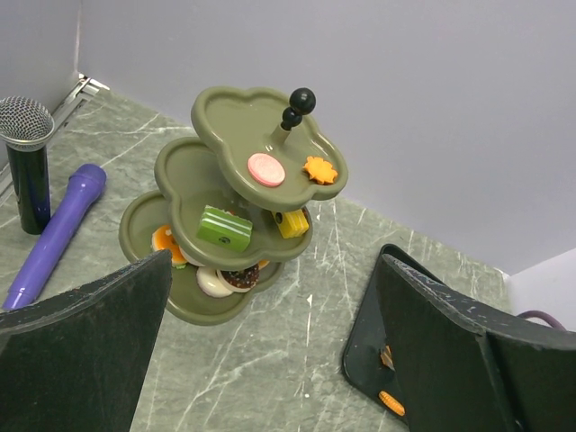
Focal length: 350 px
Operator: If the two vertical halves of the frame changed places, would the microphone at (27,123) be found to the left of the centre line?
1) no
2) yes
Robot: 1
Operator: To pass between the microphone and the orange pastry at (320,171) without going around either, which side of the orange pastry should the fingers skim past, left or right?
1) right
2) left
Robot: 2
